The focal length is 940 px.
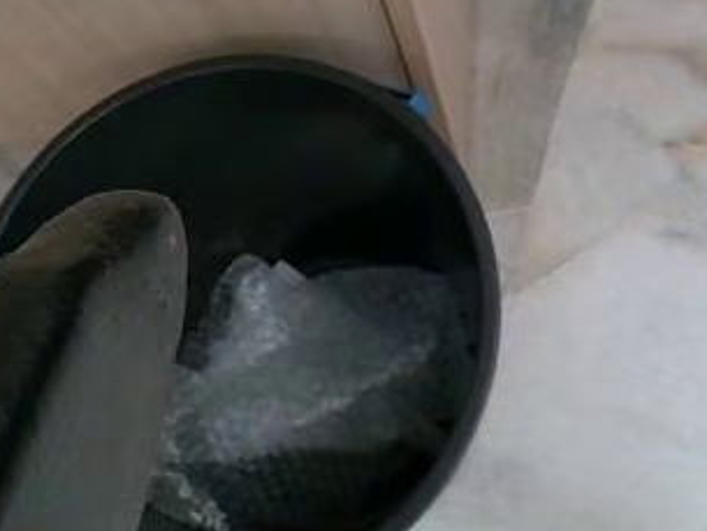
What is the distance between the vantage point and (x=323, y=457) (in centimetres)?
61.9

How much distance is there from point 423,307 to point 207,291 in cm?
16.3

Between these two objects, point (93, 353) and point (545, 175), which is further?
point (545, 175)

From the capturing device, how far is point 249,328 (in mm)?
685

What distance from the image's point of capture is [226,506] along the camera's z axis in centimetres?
60.8

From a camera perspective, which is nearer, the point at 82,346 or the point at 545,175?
the point at 82,346

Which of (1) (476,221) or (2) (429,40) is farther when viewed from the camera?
(2) (429,40)

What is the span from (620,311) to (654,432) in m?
0.09

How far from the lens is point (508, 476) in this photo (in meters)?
0.70

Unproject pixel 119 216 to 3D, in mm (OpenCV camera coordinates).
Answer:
(-22, -5, 90)

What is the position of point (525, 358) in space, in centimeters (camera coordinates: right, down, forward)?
(13.0, 6.9, 72.3)

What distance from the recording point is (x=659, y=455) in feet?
2.25

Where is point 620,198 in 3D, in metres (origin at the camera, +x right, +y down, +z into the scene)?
(0.211, -0.054, 0.740)

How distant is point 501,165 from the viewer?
0.76 metres

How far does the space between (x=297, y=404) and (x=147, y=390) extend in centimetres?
54.8

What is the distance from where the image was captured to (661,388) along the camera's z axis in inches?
27.50

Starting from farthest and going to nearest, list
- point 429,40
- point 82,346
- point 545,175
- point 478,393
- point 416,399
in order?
point 545,175 → point 416,399 → point 429,40 → point 478,393 → point 82,346

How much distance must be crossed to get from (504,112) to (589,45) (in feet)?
0.31

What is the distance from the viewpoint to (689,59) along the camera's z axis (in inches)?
29.73

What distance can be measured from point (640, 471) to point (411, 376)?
19.2 centimetres

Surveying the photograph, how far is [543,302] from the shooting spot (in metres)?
0.73

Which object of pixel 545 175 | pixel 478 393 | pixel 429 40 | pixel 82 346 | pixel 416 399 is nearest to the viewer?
pixel 82 346

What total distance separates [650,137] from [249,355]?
0.36 metres
